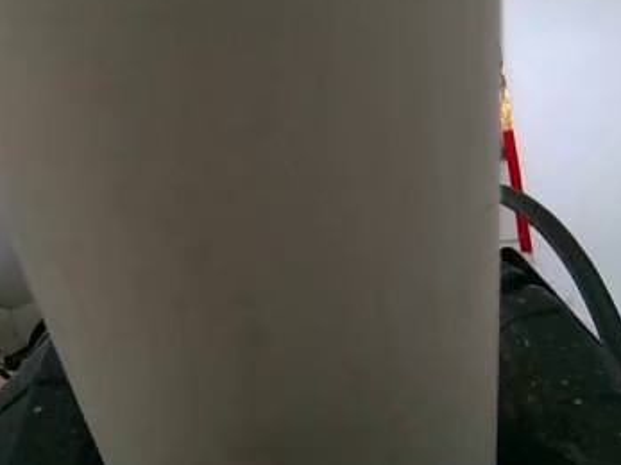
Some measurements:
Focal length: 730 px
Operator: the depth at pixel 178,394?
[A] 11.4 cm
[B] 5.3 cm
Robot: B
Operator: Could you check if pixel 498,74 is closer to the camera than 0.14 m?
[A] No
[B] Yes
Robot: B
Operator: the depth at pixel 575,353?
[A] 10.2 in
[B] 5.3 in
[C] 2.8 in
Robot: C
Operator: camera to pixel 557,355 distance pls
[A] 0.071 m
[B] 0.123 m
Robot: A
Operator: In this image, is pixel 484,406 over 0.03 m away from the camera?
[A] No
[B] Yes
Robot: B
